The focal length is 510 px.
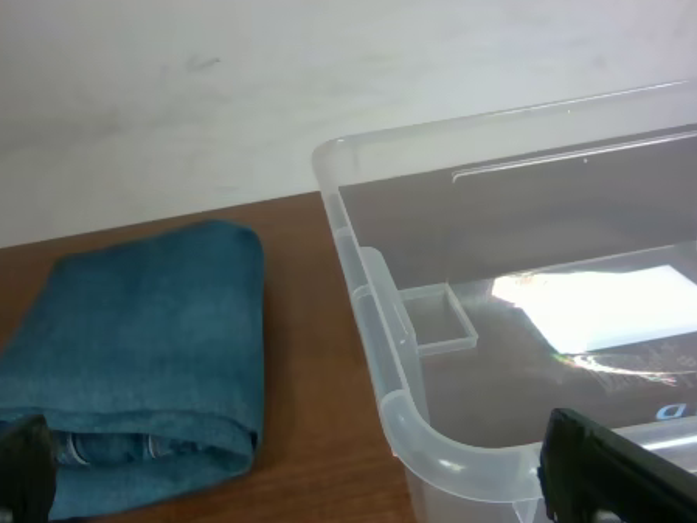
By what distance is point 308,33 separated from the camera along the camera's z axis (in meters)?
0.540

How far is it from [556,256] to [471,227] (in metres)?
0.080

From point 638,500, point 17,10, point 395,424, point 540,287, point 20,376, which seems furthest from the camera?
point 17,10

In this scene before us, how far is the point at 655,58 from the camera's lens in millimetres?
619

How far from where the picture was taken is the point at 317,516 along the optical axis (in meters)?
0.261

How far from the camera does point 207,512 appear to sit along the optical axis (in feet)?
0.874

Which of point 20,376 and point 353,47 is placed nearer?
point 20,376

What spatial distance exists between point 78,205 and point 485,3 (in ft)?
1.717

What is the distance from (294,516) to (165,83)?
0.466 m

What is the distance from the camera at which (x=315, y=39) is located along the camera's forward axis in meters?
0.544

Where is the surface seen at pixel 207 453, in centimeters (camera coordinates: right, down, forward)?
(-8.0, 10.9, 27.8)

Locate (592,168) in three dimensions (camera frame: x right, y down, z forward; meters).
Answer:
(0.178, -0.068, 0.386)

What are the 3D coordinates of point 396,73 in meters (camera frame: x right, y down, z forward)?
(0.053, -0.213, 0.577)

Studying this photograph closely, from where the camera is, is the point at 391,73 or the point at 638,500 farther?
the point at 391,73

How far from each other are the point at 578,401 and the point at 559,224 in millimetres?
150

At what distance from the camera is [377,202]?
376 mm

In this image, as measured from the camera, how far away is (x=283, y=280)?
1.519ft

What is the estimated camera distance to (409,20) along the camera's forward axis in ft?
1.807

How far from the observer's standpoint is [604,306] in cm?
37.8

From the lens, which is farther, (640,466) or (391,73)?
(391,73)

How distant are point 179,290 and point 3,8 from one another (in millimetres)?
379

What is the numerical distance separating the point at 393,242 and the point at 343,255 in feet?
0.563

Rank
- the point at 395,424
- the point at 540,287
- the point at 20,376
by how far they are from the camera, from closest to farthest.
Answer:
1. the point at 395,424
2. the point at 20,376
3. the point at 540,287
